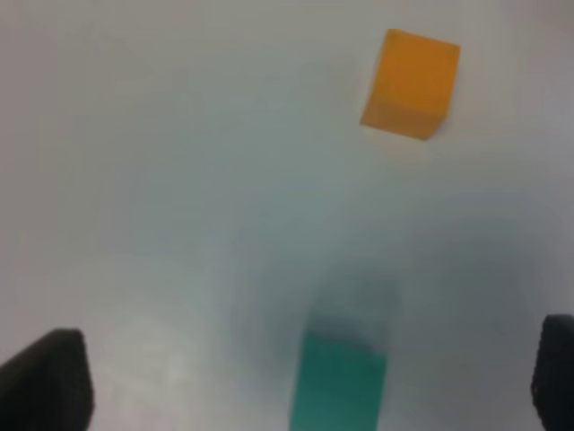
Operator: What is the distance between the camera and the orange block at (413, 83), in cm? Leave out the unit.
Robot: 28.4
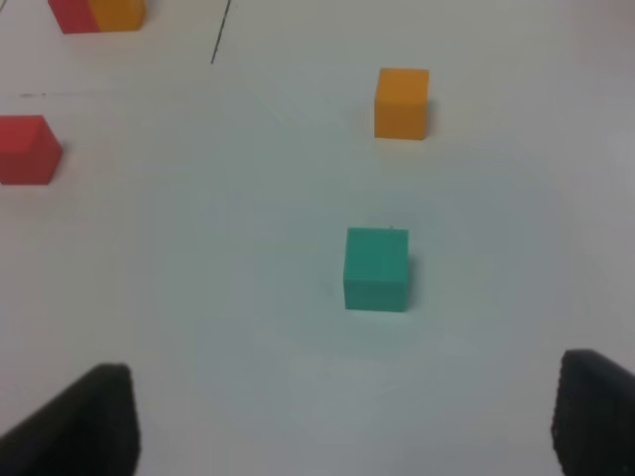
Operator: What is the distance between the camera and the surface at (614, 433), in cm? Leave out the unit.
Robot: 9.6
